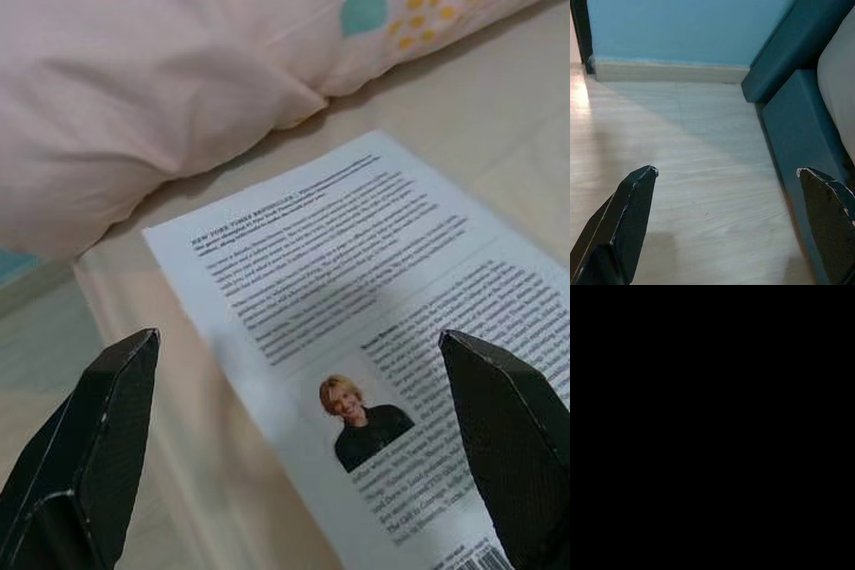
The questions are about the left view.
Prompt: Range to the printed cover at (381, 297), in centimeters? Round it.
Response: approx. 22 cm

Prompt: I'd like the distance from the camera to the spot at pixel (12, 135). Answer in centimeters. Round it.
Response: approx. 20 cm

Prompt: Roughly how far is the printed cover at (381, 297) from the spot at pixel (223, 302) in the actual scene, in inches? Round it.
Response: approx. 3 in

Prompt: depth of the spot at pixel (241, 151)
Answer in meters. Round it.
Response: approx. 0.26 m

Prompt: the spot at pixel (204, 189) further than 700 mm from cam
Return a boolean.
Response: false

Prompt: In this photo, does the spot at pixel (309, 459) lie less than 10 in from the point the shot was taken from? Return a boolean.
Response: true

